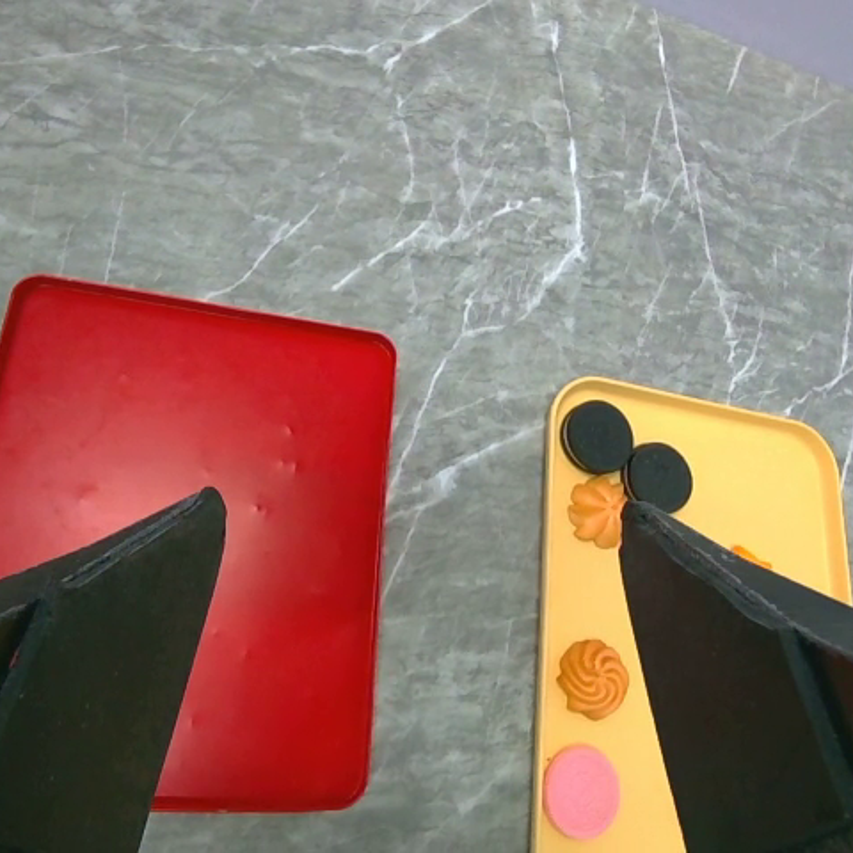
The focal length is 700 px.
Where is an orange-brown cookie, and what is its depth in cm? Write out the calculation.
Location: (594, 679)
Edges: (577, 641), (608, 715)
Span in pixels = √((608 - 577)² + (715 - 641)²) = 80 px
True span ≈ 4.2 cm
Distance from the camera = focal length × true span / span in pixels = 700 × 4.2 / 80 = 36.8 cm
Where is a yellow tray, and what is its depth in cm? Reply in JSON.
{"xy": [766, 484], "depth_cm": 46.8}
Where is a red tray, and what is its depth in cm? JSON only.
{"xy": [127, 398], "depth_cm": 35.6}
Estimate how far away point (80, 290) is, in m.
0.364
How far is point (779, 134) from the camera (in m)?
0.586
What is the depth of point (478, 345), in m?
0.432
